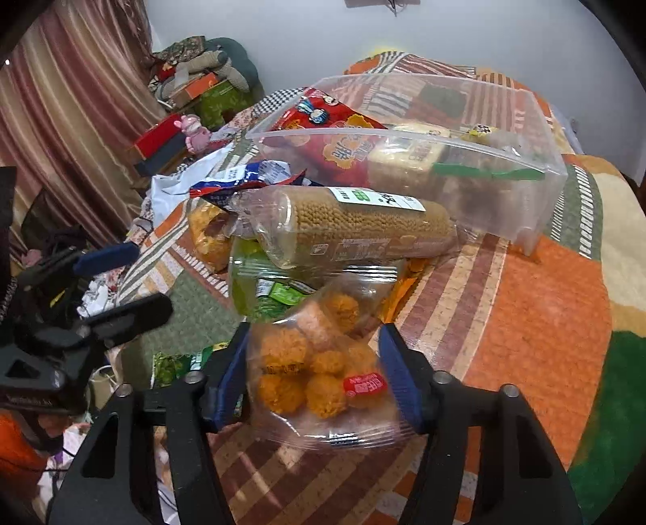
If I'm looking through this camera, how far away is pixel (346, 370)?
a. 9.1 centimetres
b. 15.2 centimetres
a.
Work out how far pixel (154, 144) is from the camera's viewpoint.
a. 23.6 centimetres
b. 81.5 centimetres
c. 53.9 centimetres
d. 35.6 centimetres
b.
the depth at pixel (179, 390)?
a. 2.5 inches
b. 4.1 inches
a.
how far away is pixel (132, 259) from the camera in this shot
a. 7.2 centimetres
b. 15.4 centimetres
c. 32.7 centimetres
b.
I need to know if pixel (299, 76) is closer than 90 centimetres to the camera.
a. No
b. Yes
a.
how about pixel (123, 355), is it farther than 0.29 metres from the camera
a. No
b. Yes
a.
